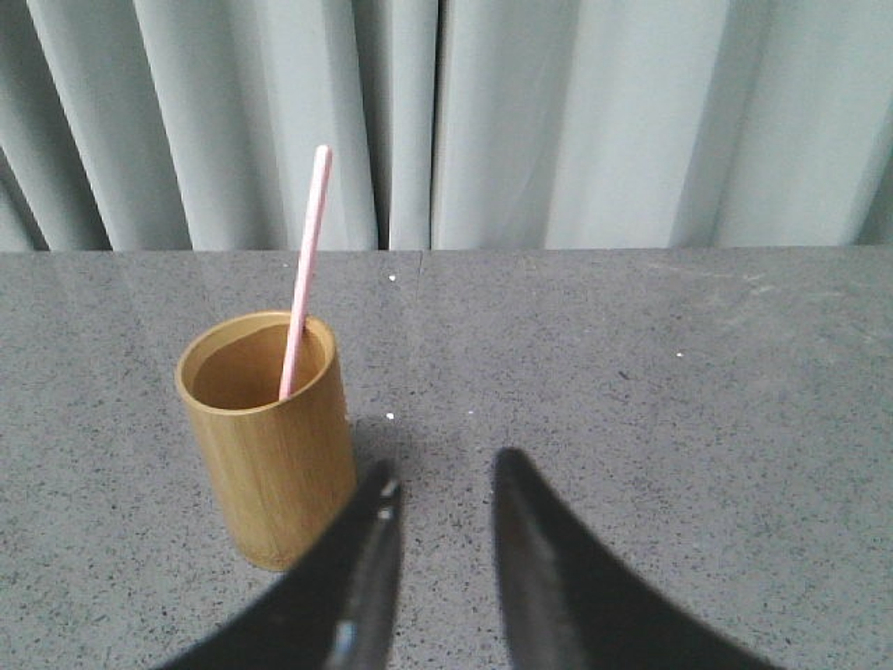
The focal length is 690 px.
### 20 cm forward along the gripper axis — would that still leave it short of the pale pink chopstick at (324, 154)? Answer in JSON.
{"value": true}

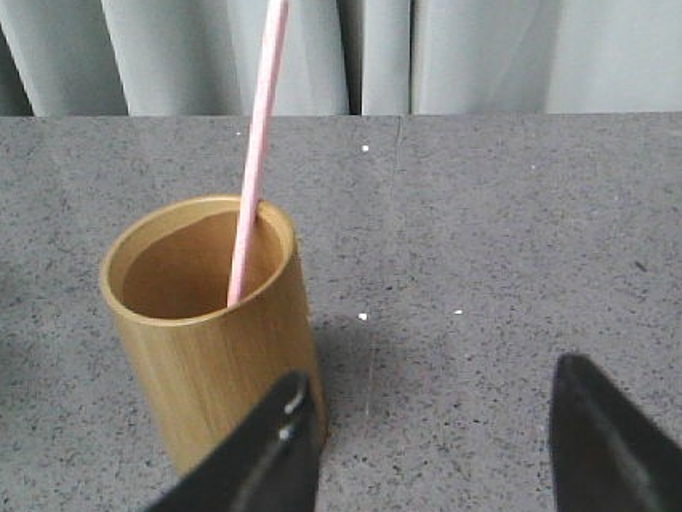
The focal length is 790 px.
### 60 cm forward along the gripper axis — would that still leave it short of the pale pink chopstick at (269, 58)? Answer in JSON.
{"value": false}

